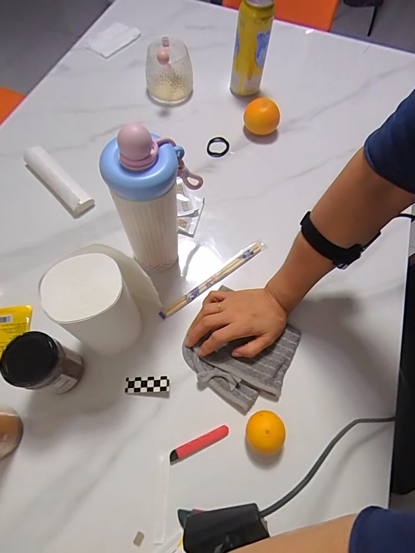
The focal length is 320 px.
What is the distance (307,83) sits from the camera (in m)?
1.259

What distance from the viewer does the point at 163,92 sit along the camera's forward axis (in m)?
0.656

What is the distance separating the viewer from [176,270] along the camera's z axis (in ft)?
1.671

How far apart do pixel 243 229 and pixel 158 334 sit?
23.7cm

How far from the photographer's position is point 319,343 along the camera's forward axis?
1.571 feet

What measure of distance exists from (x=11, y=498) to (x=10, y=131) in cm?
65.9

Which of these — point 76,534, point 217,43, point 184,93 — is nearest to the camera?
point 76,534

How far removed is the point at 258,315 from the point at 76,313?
0.777ft

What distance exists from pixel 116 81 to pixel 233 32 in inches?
16.16

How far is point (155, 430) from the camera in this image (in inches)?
16.14

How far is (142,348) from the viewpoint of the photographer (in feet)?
1.501

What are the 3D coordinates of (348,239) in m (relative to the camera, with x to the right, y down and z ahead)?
(0.159, -0.041, 0.357)

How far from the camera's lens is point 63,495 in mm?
376

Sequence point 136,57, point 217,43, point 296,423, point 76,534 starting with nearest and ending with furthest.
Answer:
point 76,534, point 296,423, point 136,57, point 217,43

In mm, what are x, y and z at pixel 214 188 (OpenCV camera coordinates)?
(13, -163, 585)

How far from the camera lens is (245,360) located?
1.461 ft

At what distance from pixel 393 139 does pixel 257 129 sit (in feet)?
1.334

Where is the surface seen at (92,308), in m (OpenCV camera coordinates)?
(-0.114, 0.032, 0.313)

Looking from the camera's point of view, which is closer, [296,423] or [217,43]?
[296,423]

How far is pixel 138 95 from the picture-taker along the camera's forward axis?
80.6 cm

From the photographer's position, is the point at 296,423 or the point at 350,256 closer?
the point at 350,256

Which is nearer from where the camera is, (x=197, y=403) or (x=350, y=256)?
(x=350, y=256)

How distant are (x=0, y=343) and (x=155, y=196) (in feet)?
1.030
